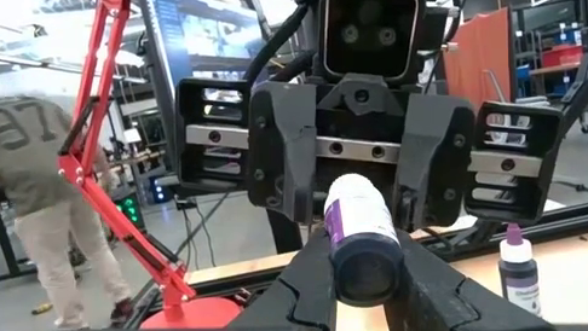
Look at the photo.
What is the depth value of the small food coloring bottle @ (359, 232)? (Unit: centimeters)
8.7 cm.
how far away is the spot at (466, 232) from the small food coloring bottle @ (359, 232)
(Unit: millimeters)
roughly 547 mm
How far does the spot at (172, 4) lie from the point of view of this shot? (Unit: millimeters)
About 1103 mm.
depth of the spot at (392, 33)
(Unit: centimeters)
It's roughly 20.1 cm from the lens.
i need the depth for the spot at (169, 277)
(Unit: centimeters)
Close to 49.4 cm.
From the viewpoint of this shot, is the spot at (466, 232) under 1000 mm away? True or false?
True
